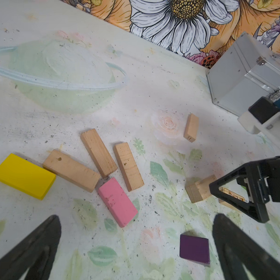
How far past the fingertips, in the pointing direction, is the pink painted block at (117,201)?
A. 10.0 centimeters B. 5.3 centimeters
A
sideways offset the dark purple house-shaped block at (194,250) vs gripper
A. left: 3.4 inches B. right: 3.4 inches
B
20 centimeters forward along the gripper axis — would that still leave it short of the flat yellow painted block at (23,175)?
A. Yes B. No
B
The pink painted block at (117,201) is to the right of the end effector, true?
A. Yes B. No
B
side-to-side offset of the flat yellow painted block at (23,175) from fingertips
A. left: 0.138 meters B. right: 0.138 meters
A
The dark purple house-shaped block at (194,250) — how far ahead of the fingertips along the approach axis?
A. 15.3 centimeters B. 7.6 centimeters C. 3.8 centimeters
B
